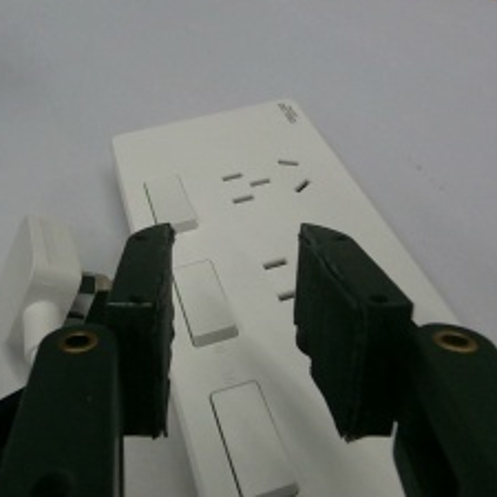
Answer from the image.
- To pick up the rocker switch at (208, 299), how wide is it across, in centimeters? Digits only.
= 1.3
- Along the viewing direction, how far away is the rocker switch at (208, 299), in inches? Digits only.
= 5.8
